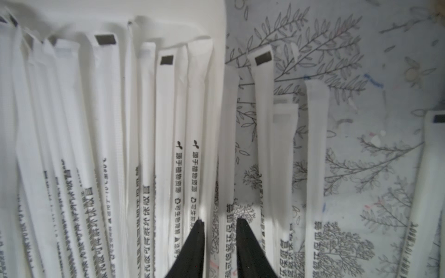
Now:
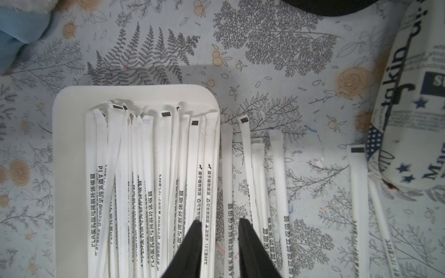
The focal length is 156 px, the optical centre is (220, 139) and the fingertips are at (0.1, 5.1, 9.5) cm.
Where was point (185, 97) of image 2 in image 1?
[148, 7]
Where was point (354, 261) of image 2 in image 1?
[398, 273]
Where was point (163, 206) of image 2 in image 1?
[116, 210]
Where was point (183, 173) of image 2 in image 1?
[148, 156]
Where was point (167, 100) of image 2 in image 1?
[109, 13]
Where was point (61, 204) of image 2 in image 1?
out of view
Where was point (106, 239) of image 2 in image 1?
[22, 262]
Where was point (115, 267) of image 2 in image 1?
out of view
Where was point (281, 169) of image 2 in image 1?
[320, 148]
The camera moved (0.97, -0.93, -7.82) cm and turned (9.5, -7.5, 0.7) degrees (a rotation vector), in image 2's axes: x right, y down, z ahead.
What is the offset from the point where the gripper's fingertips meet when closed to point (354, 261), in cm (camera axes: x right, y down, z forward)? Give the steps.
Same point in image 1: (398, 273)
Lens distortion: small
Corrected for the turn = (398, 273) rotated by (-9.5, 7.5, -0.7) degrees = (506, 362)
Parallax in x = 506 − 354 = 152 px
Pixels from centre = 506 − 220 = 286 px
Depth = (focal length × move right − pixels from centre × move ahead) / parallax = (156 × 0.97 − 286 × (-7.82)) / 152 = (151.32 − (-2236.52)) / 152 = 2387.84 / 152 = 15.7 cm
Right of the camera ≈ 13.6 cm
Down from the camera ≈ 11.6 cm
From the fingertips = (right, down, depth) − fingertips = (13.6, 11.6, 15.7) − (0.1, 5.1, 9.5) = (13.5, 6.5, 6.2) cm
Between the fingers? no
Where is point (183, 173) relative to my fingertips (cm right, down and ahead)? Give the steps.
Same point in image 1: (148, 156)
Lens distortion: small
Corrected for the turn = (148, 156) rotated by (-9.5, 7.5, -0.7) degrees = (170, 182)
Parallax in x = 170 − 183 = -13 px
Pixels from centre = 170 − 220 = -50 px
Depth = (focal length × move right − pixels from centre × move ahead) / parallax = (156 × 0.97 − (-50) × (-7.82)) / (-13) = (151.32 − 391) / (-13) = -239.68 / (-13) = 18.4 cm
Right of the camera ≈ -4.4 cm
Down from the camera ≈ 3.8 cm
From the fingertips = (right, down, depth) − fingertips = (-4.4, 3.8, 18.4) − (0.1, 5.1, 9.5) = (-4.5, -1.3, 8.9) cm
Between the fingers? no
